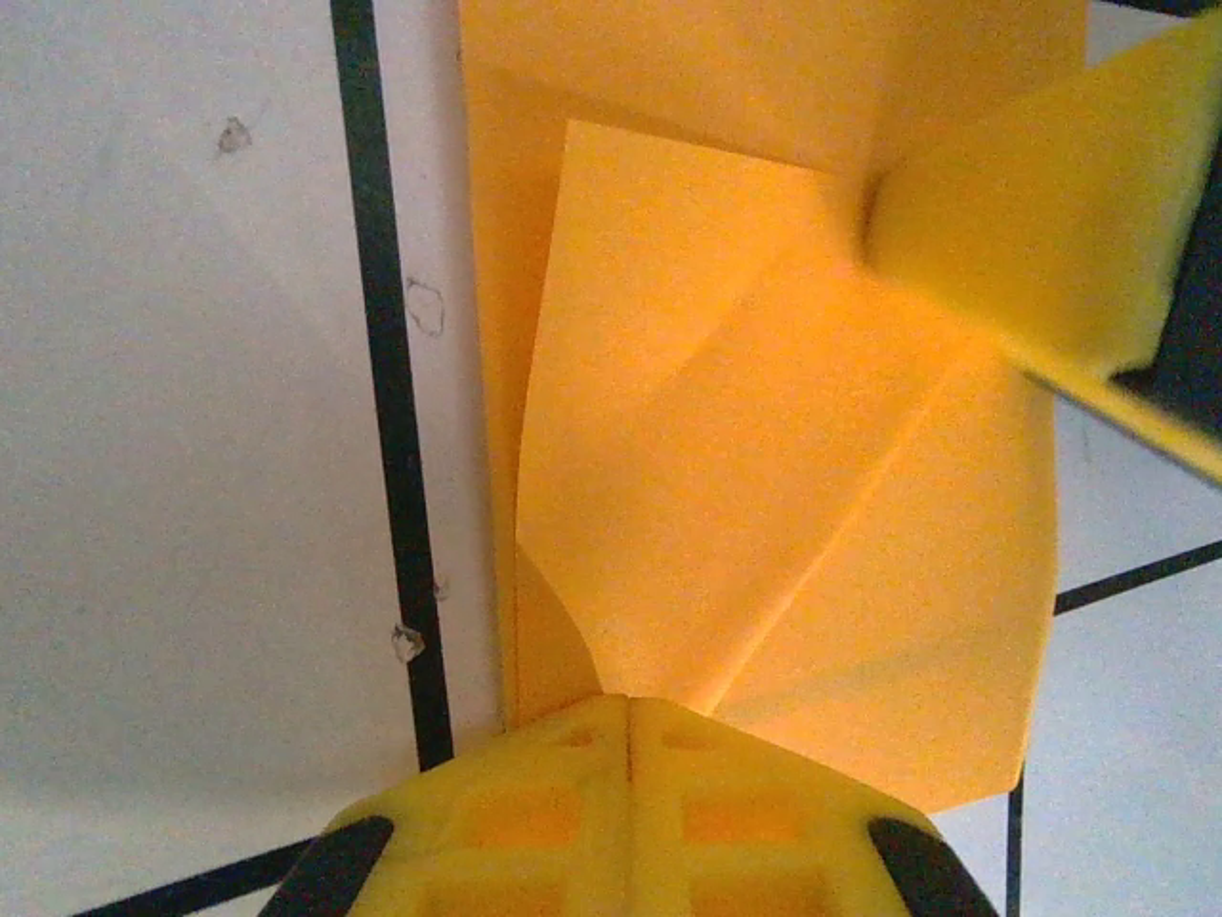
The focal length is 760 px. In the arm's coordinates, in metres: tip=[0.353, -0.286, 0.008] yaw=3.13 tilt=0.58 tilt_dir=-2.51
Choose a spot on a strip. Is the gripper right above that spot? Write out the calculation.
Strip: pixel (422, 612)
Going straight down, the gripper lands at: (615, 735)
Offset right in the image: about -0.023 m
Offset up in the image: about 0.020 m
Image right, in the arm's axes = (cos(yaw), sin(yaw)) = (cos(3.13), sin(3.13)) = (-1.000, 0.012)
Image up, in the arm's axes = (-sin(yaw), cos(yaw)) = (-0.012, -1.000)
Move = offset right * image right + offset up * image up = -0.023 * (-1.000, 0.012) + 0.020 * (-0.012, -1.000) = (0.023, -0.020) m
New position = tip + move = (0.353, -0.286) + (0.023, -0.020) = (0.376, -0.306) m
Length of the move = sqrt(0.023^2 + (-0.020)^2) = 0.030 m
Lined up (within 0.02 m)? 0.030 >= 0.02, so no
